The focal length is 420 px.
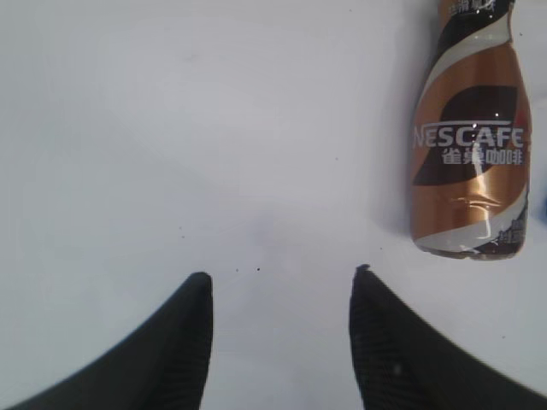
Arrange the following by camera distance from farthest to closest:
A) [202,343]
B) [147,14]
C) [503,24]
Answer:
[147,14] → [503,24] → [202,343]

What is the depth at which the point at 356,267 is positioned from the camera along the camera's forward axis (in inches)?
10.34

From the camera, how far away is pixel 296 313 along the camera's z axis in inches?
10.29

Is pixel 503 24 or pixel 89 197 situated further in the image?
pixel 89 197

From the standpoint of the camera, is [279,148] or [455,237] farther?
[279,148]

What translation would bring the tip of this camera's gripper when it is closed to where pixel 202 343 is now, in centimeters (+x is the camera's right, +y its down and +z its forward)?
(-2.0, 0.6, -1.5)

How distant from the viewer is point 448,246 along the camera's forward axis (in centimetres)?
21.6

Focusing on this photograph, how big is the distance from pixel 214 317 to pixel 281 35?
17.2 centimetres

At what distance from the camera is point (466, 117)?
0.678 ft

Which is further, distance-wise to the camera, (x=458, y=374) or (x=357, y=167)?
(x=357, y=167)

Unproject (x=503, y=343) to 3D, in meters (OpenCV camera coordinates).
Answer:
(0.151, 0.100, 0.279)

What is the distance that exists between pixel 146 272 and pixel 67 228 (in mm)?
51

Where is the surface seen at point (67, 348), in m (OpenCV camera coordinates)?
(-0.121, 0.092, 0.248)

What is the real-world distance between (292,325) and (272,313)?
15 millimetres

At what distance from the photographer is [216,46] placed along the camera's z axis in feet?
0.79

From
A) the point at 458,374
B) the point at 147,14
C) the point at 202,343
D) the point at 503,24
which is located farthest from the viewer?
the point at 147,14

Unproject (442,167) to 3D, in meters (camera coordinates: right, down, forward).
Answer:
(0.085, -0.012, 0.214)

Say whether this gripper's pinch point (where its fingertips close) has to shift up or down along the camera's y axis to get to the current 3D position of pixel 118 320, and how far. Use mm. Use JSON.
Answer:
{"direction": "down", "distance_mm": 45}

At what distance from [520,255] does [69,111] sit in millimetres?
288

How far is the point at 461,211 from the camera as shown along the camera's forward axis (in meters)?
0.21

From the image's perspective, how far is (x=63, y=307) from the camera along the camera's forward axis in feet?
0.81

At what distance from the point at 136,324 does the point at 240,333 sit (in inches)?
2.45

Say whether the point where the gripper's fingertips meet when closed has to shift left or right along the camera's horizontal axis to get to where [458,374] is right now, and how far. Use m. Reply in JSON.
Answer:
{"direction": "right", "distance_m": 0.028}

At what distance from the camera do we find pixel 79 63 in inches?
9.20

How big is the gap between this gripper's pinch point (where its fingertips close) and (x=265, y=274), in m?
0.14

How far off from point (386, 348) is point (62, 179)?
0.694 ft

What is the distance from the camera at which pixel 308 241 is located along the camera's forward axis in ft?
0.84
